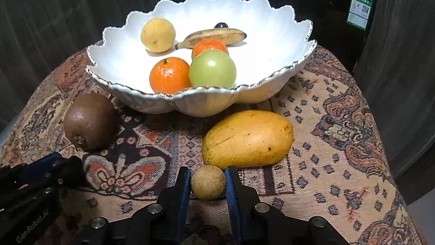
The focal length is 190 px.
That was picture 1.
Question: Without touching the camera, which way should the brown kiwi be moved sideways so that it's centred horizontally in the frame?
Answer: Right.

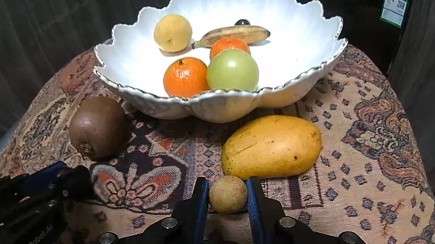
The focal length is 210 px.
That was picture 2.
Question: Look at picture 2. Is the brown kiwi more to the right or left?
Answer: Left.

